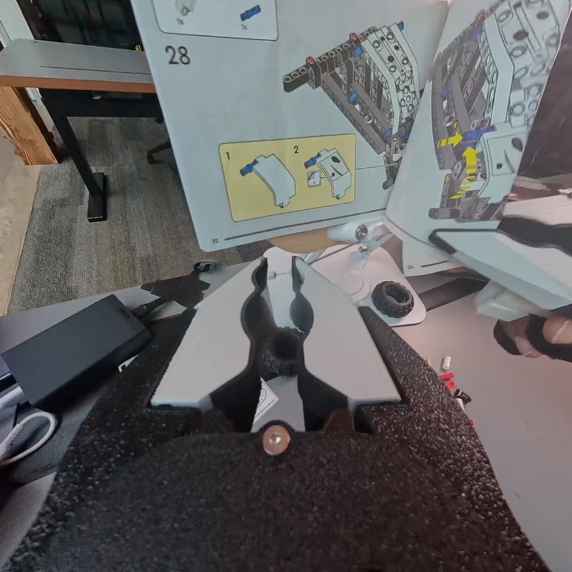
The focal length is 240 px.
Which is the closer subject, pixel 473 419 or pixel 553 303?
pixel 553 303

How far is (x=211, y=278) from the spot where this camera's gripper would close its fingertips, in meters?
0.22

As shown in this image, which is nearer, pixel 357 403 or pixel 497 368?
pixel 357 403

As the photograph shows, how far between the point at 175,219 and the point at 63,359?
1.44 m

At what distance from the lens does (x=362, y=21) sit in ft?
0.42

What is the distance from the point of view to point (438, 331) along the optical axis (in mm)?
336

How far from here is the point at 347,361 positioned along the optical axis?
0.244ft

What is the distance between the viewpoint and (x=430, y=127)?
141 mm

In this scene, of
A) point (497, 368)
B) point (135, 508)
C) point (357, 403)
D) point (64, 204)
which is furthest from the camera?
point (64, 204)

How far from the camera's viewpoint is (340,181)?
15.8cm

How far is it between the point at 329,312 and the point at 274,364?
17.6 centimetres

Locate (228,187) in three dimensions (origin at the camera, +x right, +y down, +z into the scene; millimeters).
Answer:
(-33, -55, 135)

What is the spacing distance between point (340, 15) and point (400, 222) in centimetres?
11.4

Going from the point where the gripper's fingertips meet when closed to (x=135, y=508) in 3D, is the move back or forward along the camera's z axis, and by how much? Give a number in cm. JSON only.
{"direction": "back", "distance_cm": 11.0}

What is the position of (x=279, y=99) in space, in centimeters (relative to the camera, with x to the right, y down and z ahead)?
(-0.3, -9.9, 12.7)

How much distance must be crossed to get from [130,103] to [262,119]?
4.497 feet

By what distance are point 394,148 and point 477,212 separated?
0.249ft

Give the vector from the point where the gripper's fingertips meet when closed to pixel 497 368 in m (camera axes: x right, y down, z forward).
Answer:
(0.272, 0.121, 0.157)

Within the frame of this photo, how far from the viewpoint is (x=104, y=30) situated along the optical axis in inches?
89.13

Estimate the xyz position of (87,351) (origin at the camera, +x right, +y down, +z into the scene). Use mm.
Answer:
(-190, 63, 229)

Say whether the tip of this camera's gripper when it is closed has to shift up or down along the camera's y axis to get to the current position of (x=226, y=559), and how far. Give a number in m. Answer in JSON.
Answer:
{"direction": "down", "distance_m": 0.057}

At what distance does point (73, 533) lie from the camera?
0.04m

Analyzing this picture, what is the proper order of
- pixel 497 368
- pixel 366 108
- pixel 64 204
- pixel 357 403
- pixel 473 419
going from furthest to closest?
pixel 64 204 > pixel 497 368 > pixel 473 419 > pixel 366 108 > pixel 357 403

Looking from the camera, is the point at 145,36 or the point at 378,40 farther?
the point at 378,40

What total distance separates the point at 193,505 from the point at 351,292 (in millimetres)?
326

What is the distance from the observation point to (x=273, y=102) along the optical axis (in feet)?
0.41

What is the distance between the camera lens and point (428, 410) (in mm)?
62
